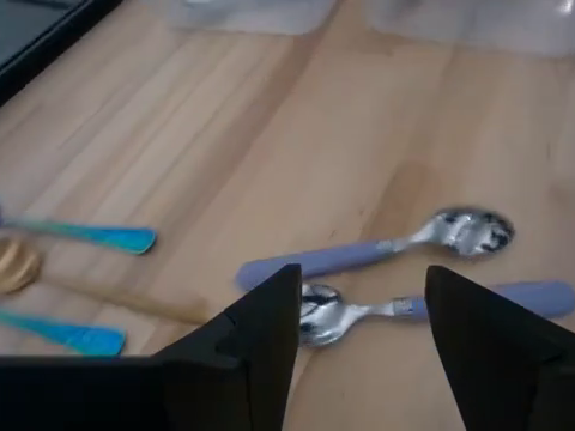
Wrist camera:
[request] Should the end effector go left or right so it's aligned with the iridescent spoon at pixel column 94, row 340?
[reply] Left.
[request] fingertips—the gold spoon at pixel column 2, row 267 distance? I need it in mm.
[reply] Roughly 259 millimetres.
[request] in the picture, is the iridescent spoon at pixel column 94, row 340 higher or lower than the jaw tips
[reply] Lower.
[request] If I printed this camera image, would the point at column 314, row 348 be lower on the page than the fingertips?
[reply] Yes.
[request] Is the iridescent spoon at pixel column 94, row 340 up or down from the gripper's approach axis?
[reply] Down.
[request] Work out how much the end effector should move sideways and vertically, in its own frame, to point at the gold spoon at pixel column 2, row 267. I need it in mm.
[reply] Left: 222 millimetres, then down: 57 millimetres.
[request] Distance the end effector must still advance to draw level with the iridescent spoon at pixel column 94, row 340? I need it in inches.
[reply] Roughly 3.3 inches.
